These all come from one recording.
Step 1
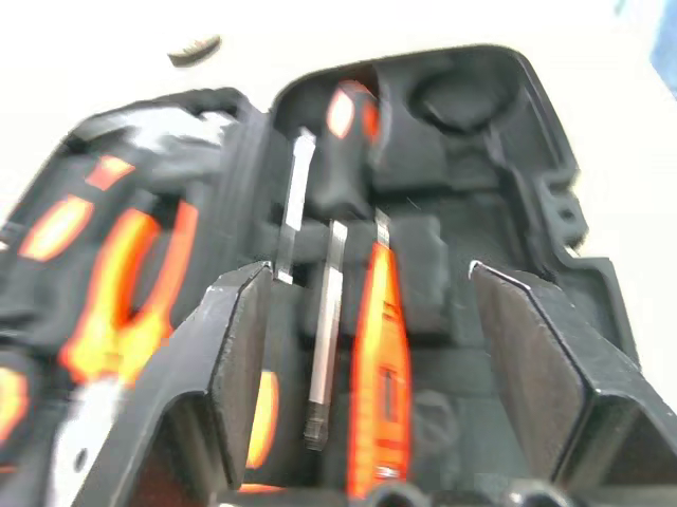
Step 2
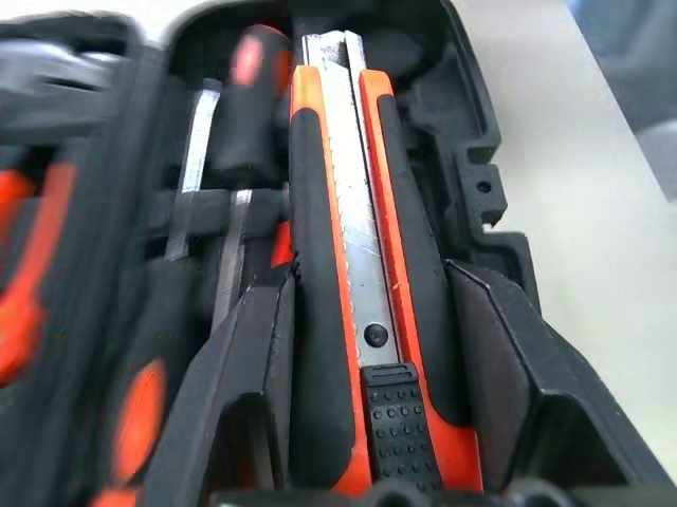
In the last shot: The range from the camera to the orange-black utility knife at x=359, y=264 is 10.2cm.
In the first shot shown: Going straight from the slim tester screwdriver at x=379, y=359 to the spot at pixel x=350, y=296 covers 3.2cm.
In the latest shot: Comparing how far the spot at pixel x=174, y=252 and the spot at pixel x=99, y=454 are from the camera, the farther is the spot at pixel x=174, y=252.
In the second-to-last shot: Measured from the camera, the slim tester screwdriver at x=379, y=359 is 14.5cm away.
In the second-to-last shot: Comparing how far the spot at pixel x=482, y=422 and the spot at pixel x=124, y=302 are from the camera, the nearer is the spot at pixel x=482, y=422.
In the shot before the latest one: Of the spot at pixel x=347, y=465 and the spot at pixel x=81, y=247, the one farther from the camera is the spot at pixel x=81, y=247.
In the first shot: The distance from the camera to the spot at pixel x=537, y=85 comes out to 19.7cm.
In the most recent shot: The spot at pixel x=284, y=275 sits 8.6cm from the camera.
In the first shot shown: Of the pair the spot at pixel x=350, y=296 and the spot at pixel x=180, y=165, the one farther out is the spot at pixel x=180, y=165.
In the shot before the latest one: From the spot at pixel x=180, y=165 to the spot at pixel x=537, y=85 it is 18.6cm.
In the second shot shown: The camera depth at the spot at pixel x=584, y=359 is 6.1cm.
